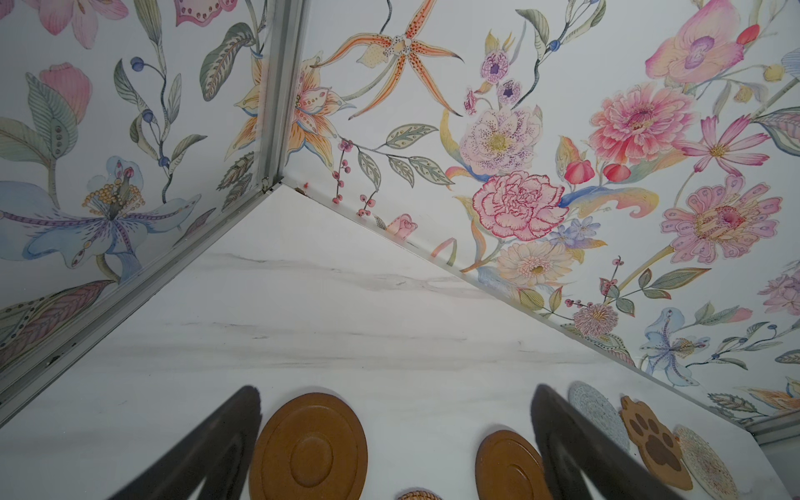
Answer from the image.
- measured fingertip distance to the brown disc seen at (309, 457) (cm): 24
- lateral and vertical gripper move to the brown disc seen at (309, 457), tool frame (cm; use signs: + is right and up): [-8, -21]
